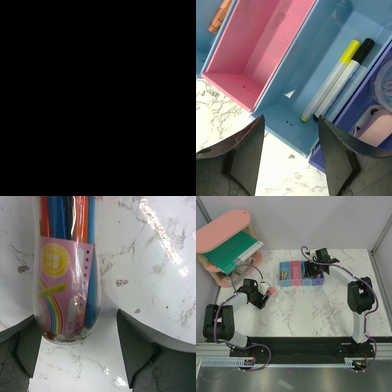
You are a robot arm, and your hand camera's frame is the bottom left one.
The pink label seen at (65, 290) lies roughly 2.1in from the fingertips.
